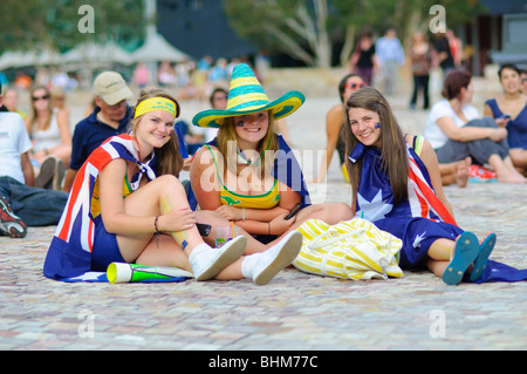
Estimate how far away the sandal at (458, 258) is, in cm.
476.4
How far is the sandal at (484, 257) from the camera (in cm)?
482.0
